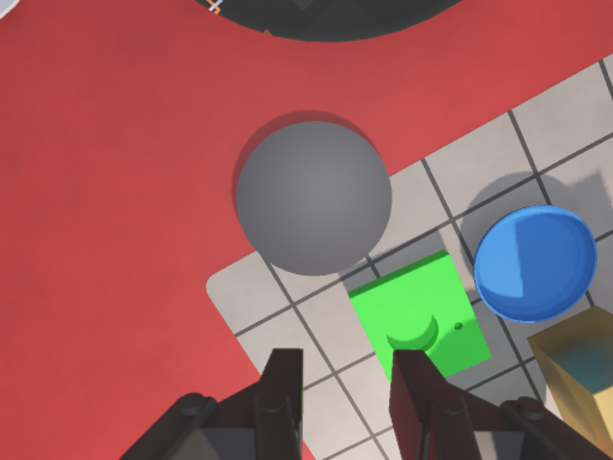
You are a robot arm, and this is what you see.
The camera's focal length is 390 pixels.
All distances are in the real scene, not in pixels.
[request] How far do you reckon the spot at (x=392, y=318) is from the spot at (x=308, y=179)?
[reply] 10.7 centimeters
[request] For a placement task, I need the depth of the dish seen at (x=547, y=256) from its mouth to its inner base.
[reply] 1.0 centimeters
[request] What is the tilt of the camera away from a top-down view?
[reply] 12°
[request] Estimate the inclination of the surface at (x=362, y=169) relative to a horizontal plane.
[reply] 0°
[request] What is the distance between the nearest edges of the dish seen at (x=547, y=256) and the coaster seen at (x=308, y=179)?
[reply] 5.7 centimeters
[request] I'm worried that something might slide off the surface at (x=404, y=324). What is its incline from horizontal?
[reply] 0°
